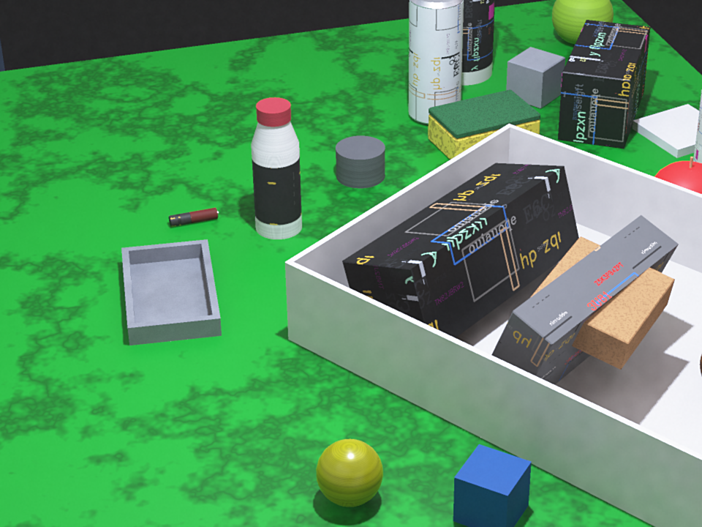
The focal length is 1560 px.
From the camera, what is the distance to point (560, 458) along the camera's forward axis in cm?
111.2

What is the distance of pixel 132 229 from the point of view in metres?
1.415

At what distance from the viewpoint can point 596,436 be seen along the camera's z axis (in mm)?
1078

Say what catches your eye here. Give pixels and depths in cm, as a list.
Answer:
- block [535,76]: 158.6 cm

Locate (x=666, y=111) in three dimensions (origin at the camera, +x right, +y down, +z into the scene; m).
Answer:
(0.319, -0.153, 1.573)

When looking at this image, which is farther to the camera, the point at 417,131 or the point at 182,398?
the point at 417,131

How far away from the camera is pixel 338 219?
1.424 meters

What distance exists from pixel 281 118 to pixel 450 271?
0.228m

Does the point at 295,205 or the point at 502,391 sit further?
the point at 295,205

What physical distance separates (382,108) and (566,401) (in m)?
0.595

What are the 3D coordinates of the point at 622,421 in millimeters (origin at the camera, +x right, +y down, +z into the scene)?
(184, 107, 1055)

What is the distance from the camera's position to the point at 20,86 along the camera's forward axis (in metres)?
1.663

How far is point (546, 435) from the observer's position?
3.647ft

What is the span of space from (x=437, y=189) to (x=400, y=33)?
17.80 inches

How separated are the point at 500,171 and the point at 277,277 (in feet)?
0.698

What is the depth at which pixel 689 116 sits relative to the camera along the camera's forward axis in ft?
5.134

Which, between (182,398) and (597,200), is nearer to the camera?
(182,398)

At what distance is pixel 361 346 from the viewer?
120.9cm
